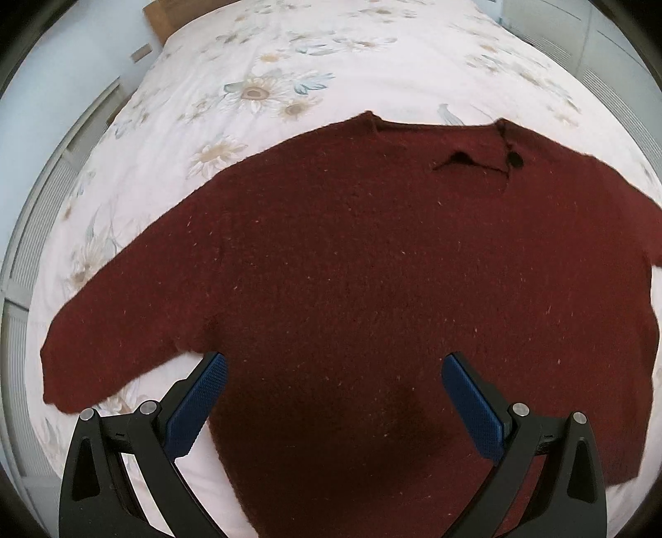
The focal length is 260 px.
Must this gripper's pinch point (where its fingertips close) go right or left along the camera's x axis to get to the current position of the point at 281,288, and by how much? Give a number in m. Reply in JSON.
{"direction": "left", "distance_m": 0.038}

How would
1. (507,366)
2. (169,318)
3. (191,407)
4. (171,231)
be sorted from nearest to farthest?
(191,407), (507,366), (169,318), (171,231)

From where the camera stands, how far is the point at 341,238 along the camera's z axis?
0.198 metres

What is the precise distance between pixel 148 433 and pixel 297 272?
154mm

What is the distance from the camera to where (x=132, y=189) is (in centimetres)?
28.4

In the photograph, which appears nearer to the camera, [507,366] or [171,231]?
[507,366]

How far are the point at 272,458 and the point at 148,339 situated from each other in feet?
0.503

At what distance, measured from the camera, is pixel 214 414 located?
0.527 ft

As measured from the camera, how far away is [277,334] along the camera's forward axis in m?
0.177

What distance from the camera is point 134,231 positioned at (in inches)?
9.73

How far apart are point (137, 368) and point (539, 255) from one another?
388 millimetres

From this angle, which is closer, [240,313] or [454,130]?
[240,313]

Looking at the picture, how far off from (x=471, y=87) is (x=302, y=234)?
0.367 metres

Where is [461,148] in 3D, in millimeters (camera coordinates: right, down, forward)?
(132, -133, 211)

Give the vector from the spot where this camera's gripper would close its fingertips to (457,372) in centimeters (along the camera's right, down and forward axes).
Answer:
(5.4, 0.5, -3.6)

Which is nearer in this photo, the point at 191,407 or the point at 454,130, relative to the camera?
the point at 191,407

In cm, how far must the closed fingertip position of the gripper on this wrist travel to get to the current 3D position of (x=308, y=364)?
4.7

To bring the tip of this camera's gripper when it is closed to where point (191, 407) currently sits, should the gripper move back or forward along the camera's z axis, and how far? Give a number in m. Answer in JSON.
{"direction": "back", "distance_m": 0.056}

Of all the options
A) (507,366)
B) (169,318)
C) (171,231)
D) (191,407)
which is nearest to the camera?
(191,407)

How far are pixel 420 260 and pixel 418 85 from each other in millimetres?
291

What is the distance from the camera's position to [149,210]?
0.836 ft

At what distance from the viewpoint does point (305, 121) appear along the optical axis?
26.4 centimetres

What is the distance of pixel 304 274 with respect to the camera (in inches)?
7.54

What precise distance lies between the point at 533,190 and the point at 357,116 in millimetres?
200

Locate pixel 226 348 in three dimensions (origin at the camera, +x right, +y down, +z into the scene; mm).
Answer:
(-80, 53, 175)

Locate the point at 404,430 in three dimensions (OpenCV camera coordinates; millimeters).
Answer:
(48, 101, 143)

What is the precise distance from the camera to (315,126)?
0.258 m
